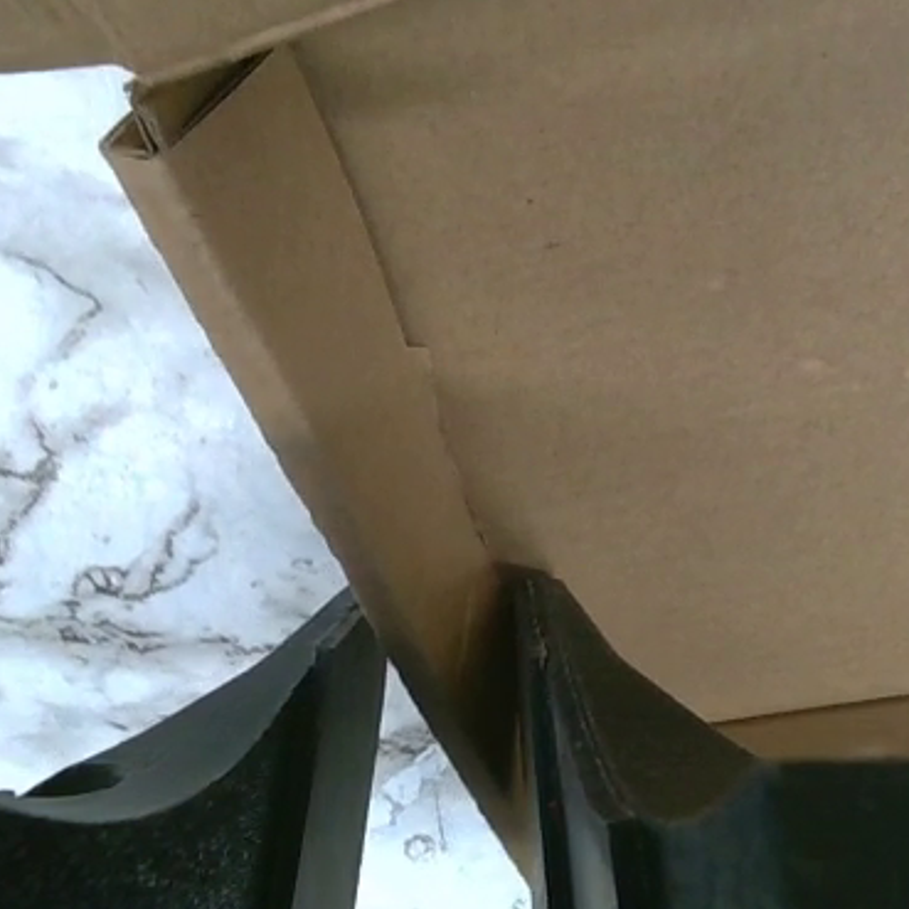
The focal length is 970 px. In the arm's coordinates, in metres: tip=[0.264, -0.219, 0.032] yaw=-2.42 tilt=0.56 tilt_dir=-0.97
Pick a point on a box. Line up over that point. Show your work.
Box: pixel (764, 257)
Spot straight below the gripper: (450, 598)
Gap right in the image ≈ 0.038 m
Gap up in the image ≈ 0.053 m
Image right, in the arm's axes = (cos(yaw), sin(yaw)) = (cos(-2.42), sin(-2.42)) = (-0.751, -0.661)
Image up, in the arm's axes = (-sin(yaw), cos(yaw)) = (0.661, -0.751)
Move = gap right · image right + gap up · image up = 0.038 · (-0.751, -0.661) + 0.053 · (0.661, -0.751) = (0.006, -0.065) m
Target = tip + move = (0.264, -0.219) + (0.006, -0.065) = (0.270, -0.284) m
Distance to move = √(0.006² + (-0.065)²) = 0.065 m
Already lined up (within 0.02 m)? 0.065 ≥ 0.02, so no
